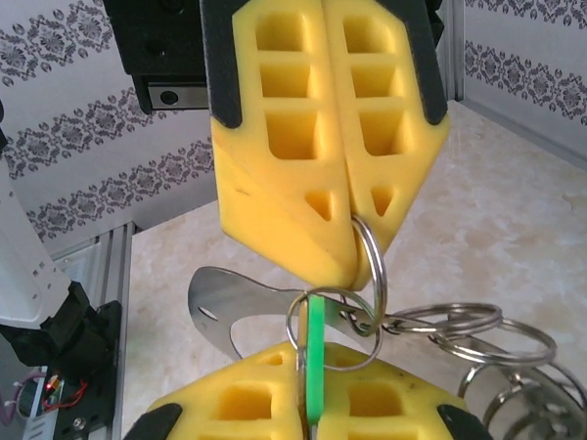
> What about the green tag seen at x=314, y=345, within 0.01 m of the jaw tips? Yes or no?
No
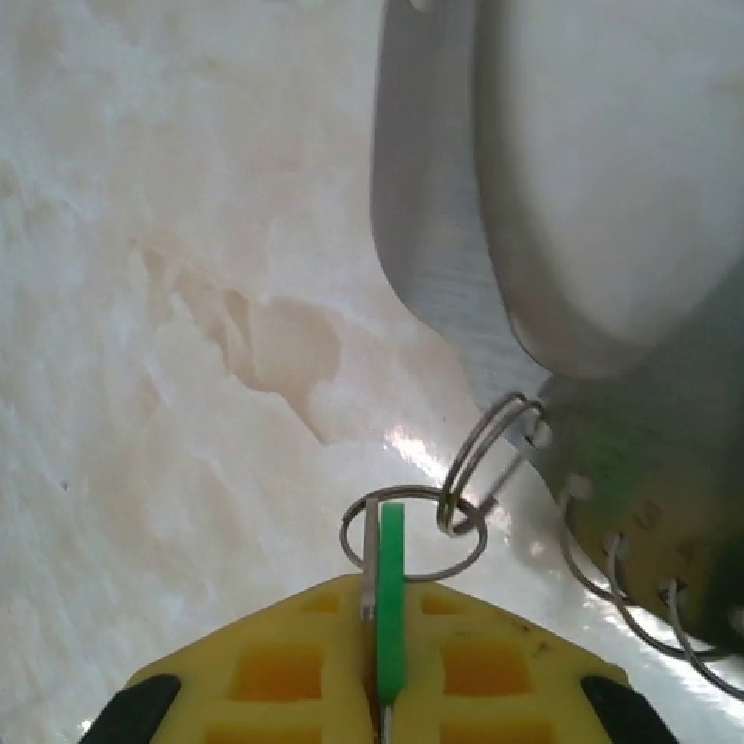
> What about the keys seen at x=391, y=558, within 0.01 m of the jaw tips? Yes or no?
No
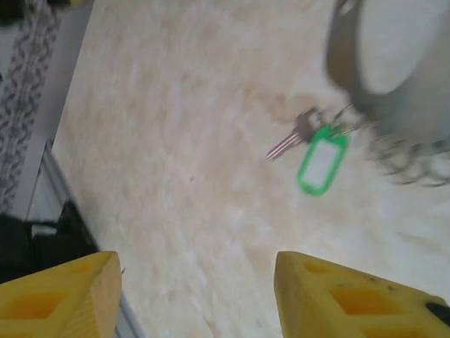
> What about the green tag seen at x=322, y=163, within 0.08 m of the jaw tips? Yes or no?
No
